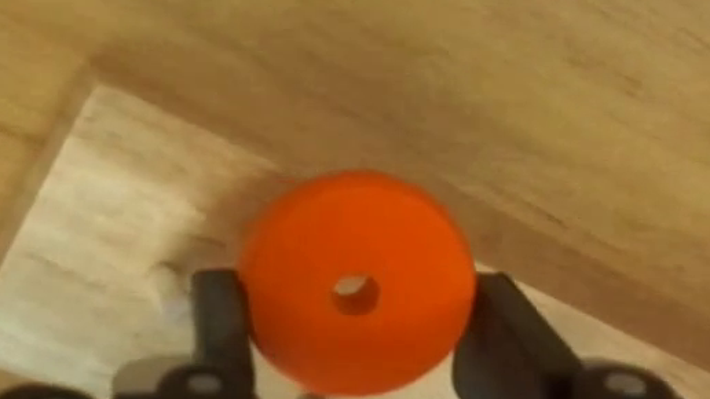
<question>In this picture, how far from the camera is the surface at (592, 372)?
A: 13.6 centimeters B: 7.5 centimeters</question>
<answer>A</answer>
<question>In this picture, how far from the camera is the stand at (52, 314)?
A: 12.3 centimeters B: 8.6 centimeters C: 17.6 centimeters D: 25.1 centimeters</question>
<answer>C</answer>
<question>In this picture, how far from the camera is the surface at (224, 30)?
A: 17.3 centimeters B: 8.1 centimeters</question>
<answer>A</answer>
<question>In this picture, how far from the camera is the surface at (436, 284)?
A: 27.9 centimeters B: 16.2 centimeters C: 47.8 centimeters D: 9.5 centimeters</question>
<answer>B</answer>
<question>In this picture, how far from the camera is the surface at (585, 264)?
A: 37.8 centimeters B: 63.6 centimeters C: 22.4 centimeters</question>
<answer>C</answer>
<question>In this picture, how far from the camera is the surface at (615, 207)?
A: 2.1 centimeters B: 22.1 centimeters C: 4.6 centimeters D: 10.1 centimeters</question>
<answer>B</answer>
